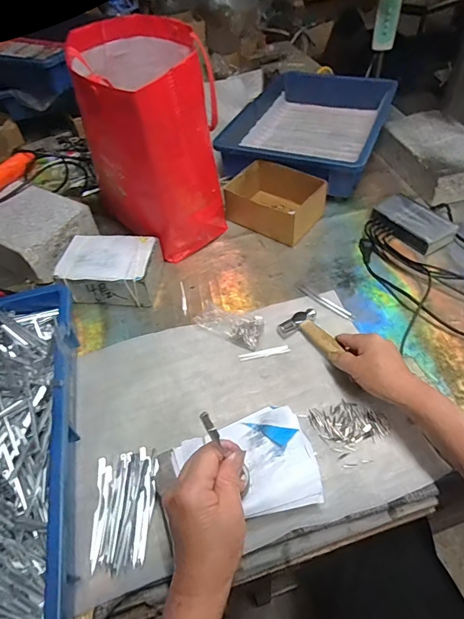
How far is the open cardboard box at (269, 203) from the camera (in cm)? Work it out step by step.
Endpoints: (228, 182), (319, 220)
Physical size ≈ 18.1 cm
Size in pixels = √((319 - 228)² + (220 - 182)²) = 99 px
Focal length ≈ 390 px
Distance from the camera = focal length × physical size / size in pixels = 390 × 18.1 / 99 = 71.3 cm
